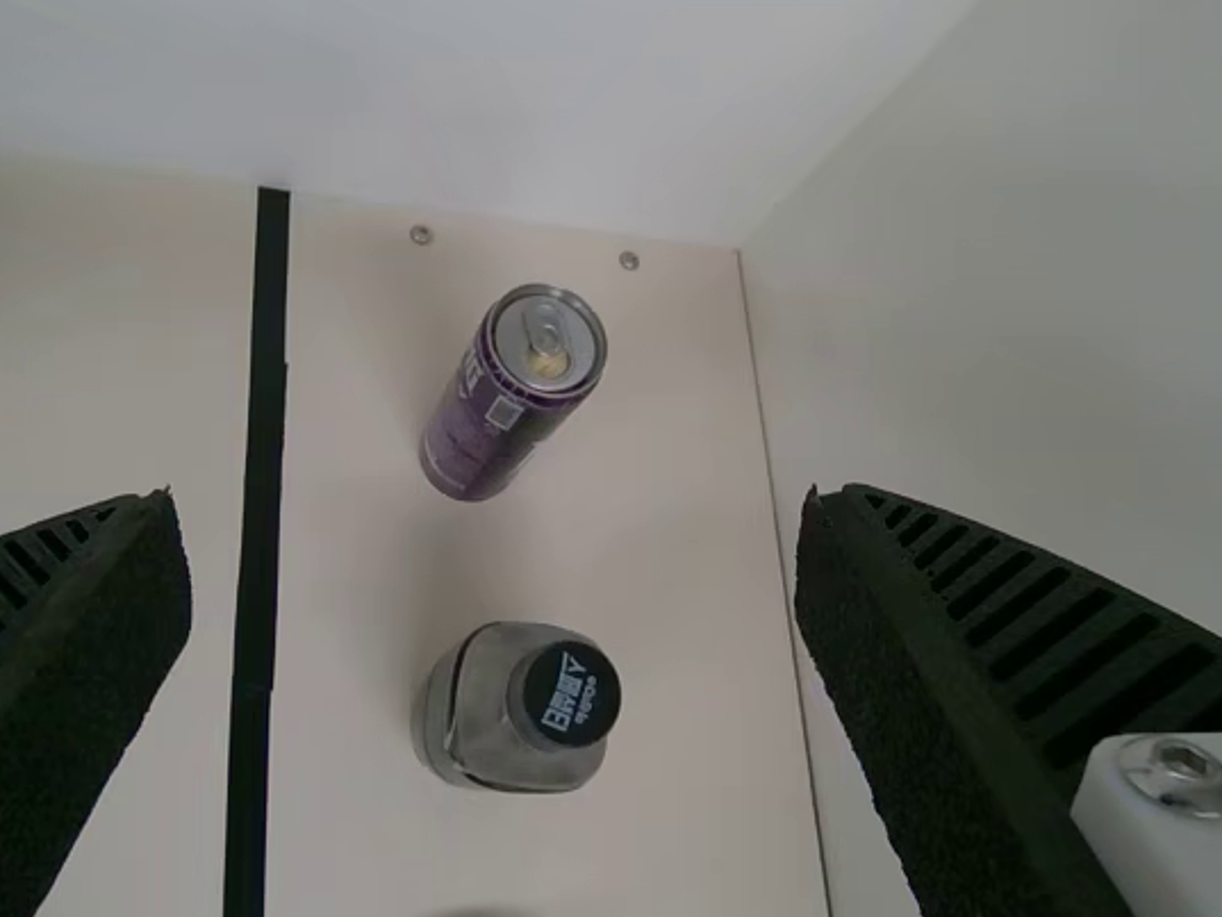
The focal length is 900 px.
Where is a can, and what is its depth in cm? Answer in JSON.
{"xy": [533, 365], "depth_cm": 38.2}
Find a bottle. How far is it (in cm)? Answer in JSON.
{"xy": [517, 708], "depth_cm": 32.0}
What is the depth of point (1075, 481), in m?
0.38
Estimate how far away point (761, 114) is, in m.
0.51
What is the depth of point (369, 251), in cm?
54.3
